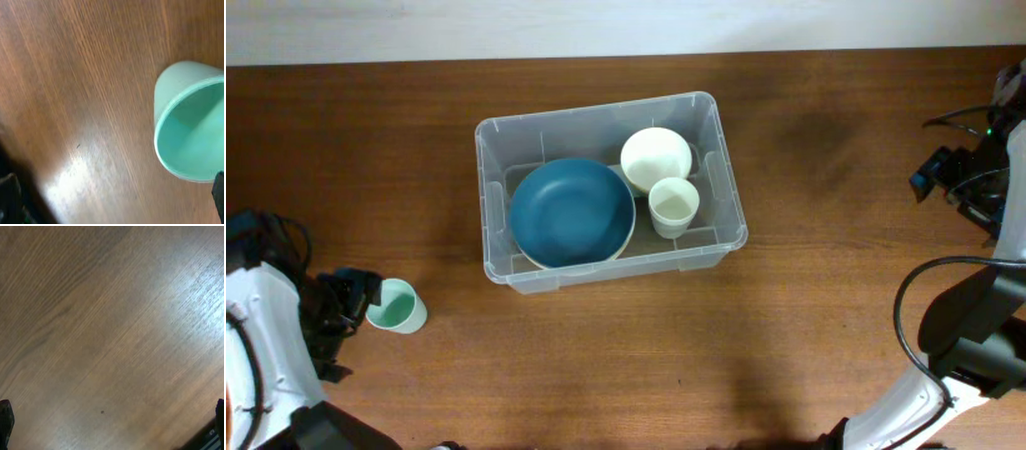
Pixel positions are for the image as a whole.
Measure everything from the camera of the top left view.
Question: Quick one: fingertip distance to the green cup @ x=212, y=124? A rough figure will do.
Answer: About 12 centimetres from the green cup @ x=212, y=124.

